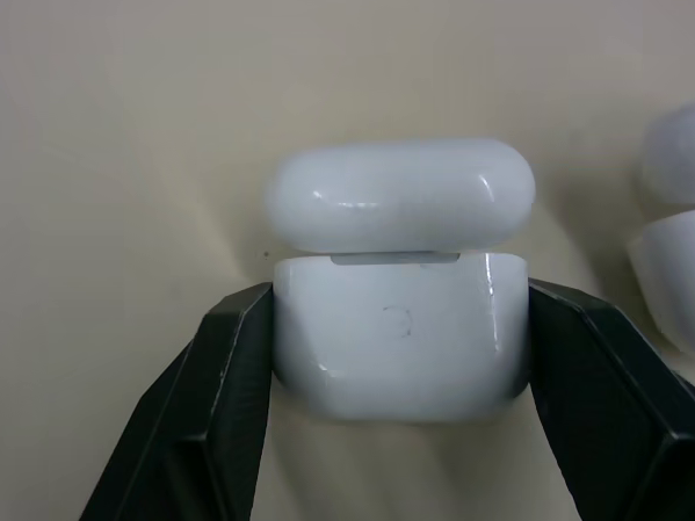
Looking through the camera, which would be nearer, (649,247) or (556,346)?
(556,346)

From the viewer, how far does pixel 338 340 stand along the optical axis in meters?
0.084

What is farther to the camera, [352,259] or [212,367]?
[352,259]

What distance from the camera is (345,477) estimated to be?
0.099m

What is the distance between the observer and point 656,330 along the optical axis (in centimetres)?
10.6

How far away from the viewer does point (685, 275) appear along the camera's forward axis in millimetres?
92

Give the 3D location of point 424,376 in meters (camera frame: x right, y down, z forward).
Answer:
(0.014, 0.021, 0.081)

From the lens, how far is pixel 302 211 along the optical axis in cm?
8.2

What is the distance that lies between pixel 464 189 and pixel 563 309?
2.6cm

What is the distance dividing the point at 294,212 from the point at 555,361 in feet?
0.172

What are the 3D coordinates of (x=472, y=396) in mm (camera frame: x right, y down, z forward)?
(22, 24, 80)

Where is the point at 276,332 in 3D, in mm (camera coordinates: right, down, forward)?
(-14, 14, 89)

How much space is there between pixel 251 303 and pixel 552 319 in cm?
5.3

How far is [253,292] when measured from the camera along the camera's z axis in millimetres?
88

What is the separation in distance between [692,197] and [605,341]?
0.056 m

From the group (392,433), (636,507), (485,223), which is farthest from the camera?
(392,433)

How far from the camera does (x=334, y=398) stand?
0.271 ft

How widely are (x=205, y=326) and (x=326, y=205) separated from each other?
2.9 cm

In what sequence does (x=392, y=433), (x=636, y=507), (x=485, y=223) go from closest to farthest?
(x=636, y=507), (x=485, y=223), (x=392, y=433)

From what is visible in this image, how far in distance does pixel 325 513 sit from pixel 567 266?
0.080 m

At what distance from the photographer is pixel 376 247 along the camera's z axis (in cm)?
8.5

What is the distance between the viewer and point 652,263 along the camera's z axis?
9.9 cm

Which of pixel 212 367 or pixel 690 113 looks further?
pixel 690 113
